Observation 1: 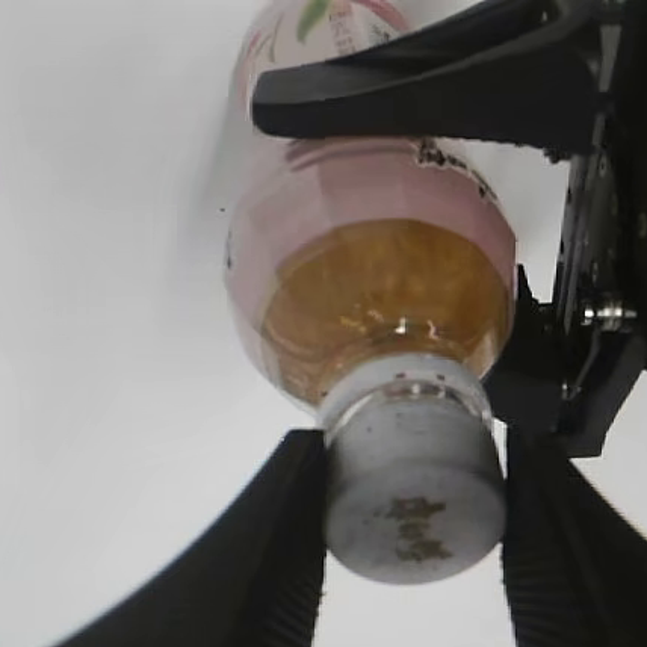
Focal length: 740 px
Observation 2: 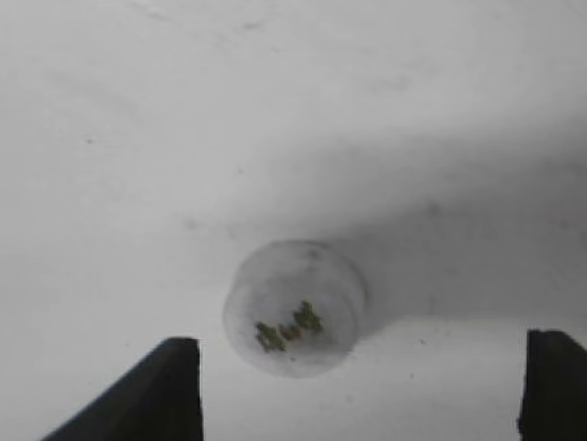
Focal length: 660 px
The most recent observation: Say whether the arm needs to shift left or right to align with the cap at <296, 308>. left
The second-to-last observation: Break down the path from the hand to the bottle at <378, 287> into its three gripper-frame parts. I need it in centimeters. left: 0.6; up: 2.6; forward: 2.4
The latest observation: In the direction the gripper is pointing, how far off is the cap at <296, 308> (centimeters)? 3.4
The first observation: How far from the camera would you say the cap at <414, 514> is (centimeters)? 10.7
